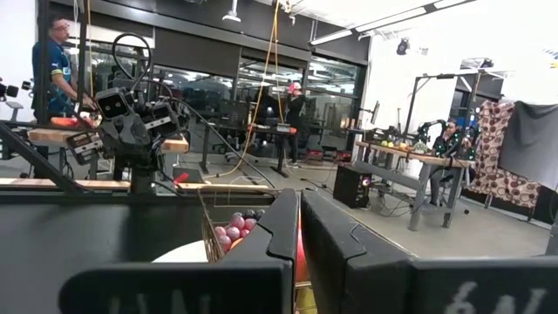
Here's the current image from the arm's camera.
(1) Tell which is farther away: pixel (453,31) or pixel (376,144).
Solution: pixel (453,31)
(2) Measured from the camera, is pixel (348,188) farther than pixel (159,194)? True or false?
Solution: true
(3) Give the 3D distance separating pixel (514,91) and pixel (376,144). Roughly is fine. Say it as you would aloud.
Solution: two hundred seventy-eight centimetres
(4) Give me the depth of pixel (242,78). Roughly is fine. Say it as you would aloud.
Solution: four hundred sixty-six centimetres
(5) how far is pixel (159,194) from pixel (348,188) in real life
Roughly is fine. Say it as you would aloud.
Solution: three hundred twenty-eight centimetres
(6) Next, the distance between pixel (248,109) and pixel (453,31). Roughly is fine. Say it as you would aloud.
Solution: three hundred thirty-three centimetres
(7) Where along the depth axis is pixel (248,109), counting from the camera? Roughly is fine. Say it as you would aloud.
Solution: four hundred twenty-nine centimetres
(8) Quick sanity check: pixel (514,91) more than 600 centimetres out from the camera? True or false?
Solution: false
